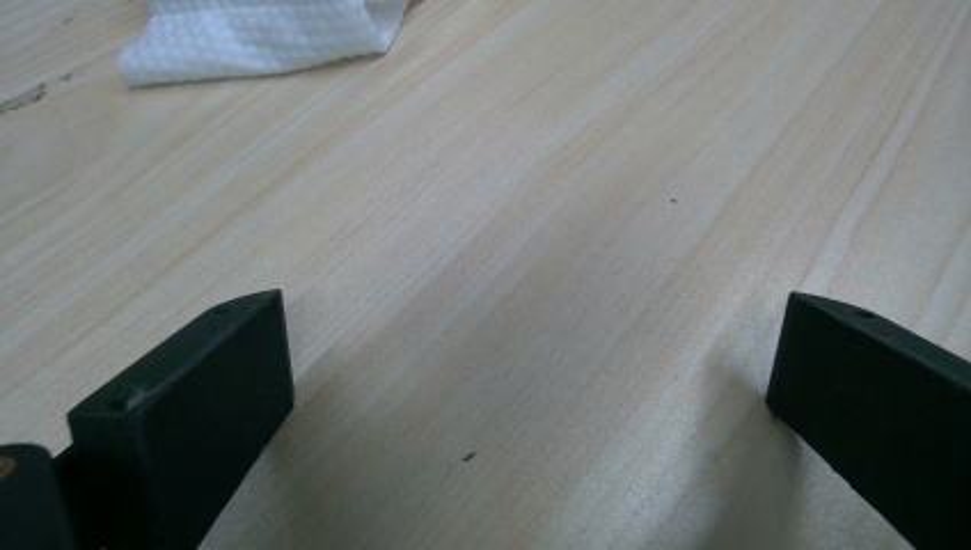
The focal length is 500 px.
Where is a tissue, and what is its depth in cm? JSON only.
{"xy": [257, 35], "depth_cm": 13.1}
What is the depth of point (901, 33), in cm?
14.7
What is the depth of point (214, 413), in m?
0.065
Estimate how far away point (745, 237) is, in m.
0.116
